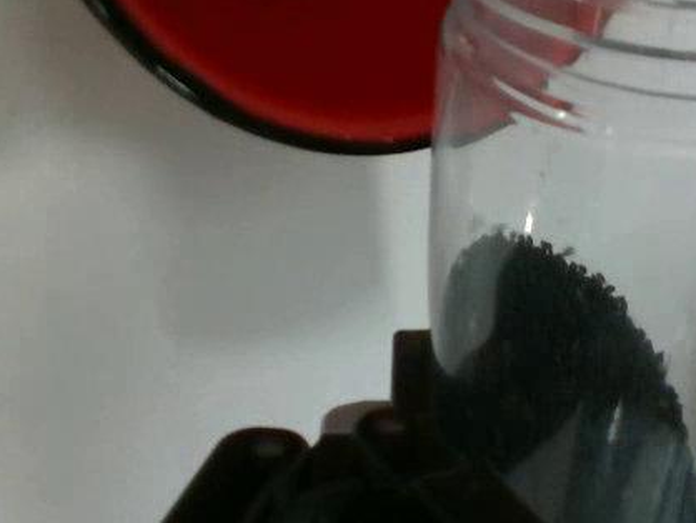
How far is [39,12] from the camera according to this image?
0.836ft

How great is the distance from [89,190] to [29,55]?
3.8 cm

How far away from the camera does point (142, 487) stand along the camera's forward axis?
12.25 inches

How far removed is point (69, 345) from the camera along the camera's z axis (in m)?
0.286

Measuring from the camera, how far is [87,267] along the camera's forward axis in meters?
0.282

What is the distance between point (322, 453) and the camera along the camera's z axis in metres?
0.144

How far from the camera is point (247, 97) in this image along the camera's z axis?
22.1 centimetres

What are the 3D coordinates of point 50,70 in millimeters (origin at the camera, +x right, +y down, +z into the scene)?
(-74, -48, 261)

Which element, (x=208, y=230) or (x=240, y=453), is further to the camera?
(x=208, y=230)

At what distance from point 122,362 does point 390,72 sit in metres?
0.113

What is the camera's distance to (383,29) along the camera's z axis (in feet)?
0.910

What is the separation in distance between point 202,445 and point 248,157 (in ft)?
0.300

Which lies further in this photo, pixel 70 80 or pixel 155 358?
pixel 155 358

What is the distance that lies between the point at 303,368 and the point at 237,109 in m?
0.128

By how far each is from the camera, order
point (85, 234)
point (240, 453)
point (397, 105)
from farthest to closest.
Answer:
point (85, 234) > point (397, 105) > point (240, 453)

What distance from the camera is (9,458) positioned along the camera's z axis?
11.35 inches

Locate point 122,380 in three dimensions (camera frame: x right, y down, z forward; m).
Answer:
(-0.065, 0.034, 0.297)

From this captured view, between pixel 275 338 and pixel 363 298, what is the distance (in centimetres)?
3.2

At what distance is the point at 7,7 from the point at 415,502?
0.605 ft

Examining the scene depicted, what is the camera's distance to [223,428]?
31.9cm

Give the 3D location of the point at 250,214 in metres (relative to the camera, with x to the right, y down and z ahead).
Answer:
(-0.029, -0.014, 0.300)

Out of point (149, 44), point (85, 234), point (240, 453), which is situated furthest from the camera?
point (85, 234)
